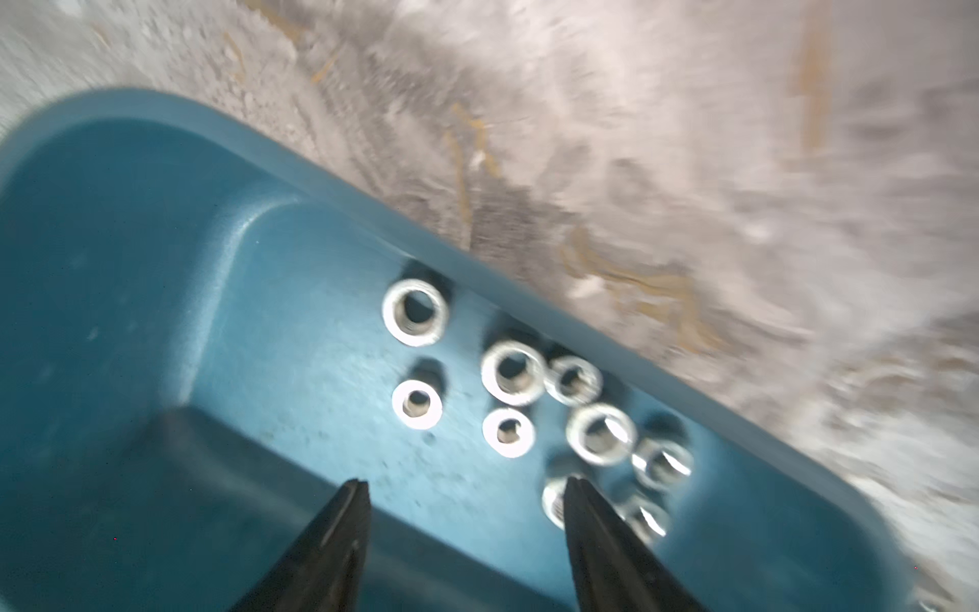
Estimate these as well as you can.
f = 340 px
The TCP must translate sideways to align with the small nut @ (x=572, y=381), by 4.1cm to the right.
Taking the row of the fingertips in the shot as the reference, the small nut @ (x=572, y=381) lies above it.
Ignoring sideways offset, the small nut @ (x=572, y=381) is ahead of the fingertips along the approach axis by 5.0cm.
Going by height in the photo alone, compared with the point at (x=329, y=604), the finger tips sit higher.
